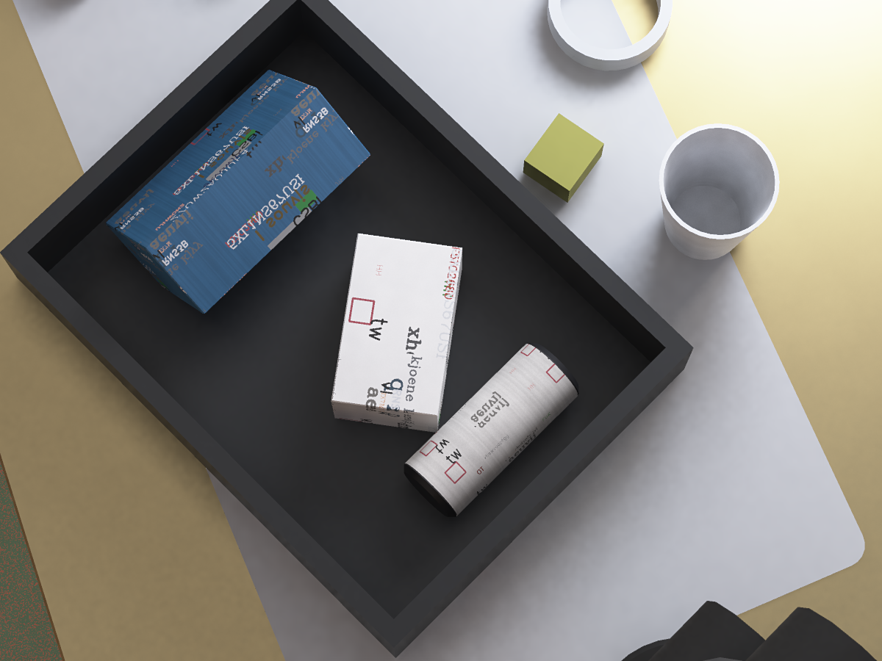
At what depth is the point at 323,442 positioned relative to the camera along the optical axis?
6.080 ft

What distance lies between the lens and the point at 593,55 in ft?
6.225

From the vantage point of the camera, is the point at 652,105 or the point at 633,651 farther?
the point at 652,105

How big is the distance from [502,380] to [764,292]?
217 mm

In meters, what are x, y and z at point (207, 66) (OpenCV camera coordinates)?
(-0.170, -0.192, 1.843)

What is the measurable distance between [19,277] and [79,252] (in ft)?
0.168

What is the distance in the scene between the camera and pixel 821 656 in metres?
1.383

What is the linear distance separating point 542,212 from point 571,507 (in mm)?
217

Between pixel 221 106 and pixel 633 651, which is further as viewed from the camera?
pixel 221 106

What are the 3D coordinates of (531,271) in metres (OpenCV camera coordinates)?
(0.067, -0.044, 1.882)

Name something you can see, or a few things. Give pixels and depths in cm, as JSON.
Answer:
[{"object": "box", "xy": [397, 333], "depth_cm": 180.5}, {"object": "block", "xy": [563, 157], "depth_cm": 187.1}]

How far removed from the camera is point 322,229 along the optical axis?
74.39 inches

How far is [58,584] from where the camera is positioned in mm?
1834

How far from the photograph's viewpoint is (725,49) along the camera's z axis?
1.924m

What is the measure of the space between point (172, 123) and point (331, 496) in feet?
0.970

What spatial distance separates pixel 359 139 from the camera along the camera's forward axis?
1.905 metres

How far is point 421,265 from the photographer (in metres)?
1.817
